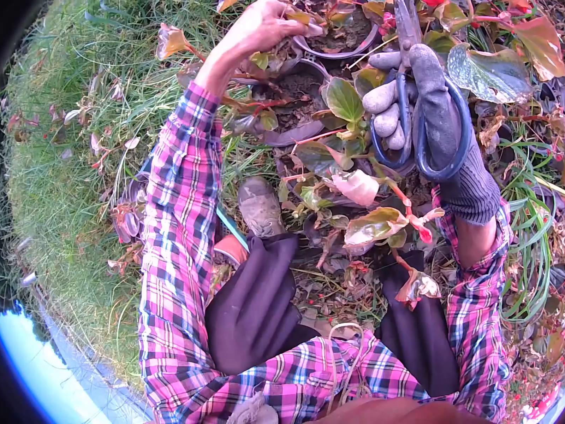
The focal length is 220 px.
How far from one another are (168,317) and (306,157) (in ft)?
0.841

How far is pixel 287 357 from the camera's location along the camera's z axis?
0.175m

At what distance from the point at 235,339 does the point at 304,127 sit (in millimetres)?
303

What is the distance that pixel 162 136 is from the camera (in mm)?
200

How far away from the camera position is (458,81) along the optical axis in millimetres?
100

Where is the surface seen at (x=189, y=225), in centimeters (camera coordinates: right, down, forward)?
(-10.4, 1.5, 22.5)

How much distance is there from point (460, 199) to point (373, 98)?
120 millimetres

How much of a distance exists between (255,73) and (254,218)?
0.311m

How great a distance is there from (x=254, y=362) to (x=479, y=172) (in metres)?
0.264

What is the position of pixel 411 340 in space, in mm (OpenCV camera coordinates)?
(144, 152, 186)

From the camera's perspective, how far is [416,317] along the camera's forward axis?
0.699 feet

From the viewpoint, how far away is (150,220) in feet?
0.713

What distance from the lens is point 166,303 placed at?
167 millimetres

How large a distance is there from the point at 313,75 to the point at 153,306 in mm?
386

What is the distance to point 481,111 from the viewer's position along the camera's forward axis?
20.0 centimetres

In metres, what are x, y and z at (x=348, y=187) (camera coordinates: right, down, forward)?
(0.055, -0.021, 0.174)

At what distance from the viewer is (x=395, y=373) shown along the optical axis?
14.2 centimetres

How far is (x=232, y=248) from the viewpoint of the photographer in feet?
1.685
